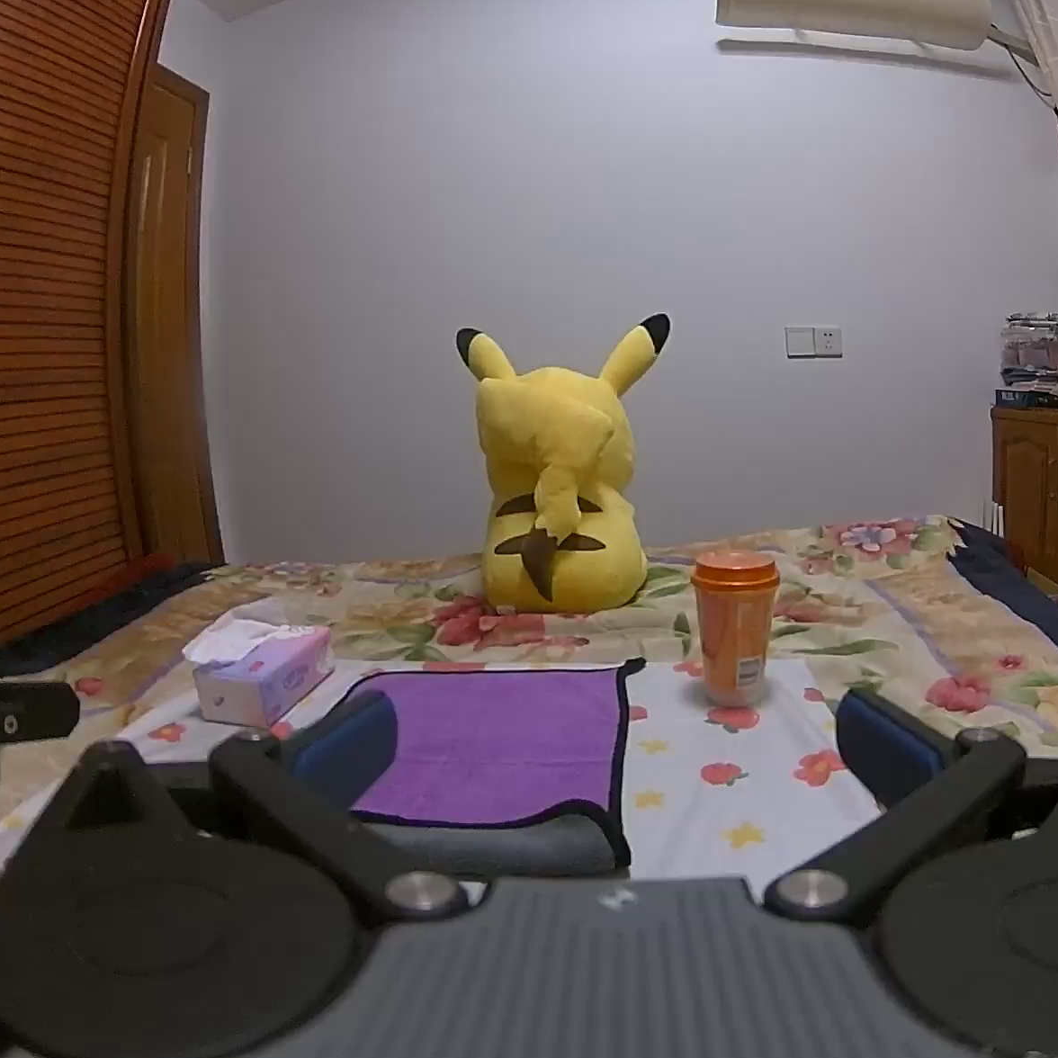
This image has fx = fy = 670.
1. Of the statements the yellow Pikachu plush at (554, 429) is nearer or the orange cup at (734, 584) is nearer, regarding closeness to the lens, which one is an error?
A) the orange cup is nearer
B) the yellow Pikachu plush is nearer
B) the yellow Pikachu plush is nearer
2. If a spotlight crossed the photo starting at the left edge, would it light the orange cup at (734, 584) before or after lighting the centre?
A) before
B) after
B) after
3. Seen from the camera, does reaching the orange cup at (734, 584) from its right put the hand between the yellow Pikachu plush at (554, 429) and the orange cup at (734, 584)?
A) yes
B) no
B) no
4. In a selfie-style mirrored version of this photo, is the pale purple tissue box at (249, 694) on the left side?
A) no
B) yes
A) no
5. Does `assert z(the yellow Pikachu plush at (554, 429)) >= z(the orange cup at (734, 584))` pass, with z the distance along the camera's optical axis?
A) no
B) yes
B) yes
